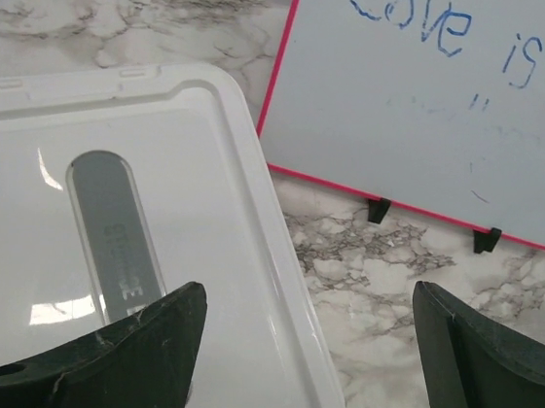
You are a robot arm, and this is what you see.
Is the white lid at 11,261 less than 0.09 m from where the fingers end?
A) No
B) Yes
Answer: A) No
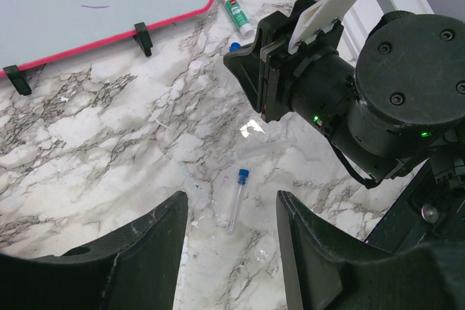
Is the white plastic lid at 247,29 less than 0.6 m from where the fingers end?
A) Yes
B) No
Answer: A) Yes
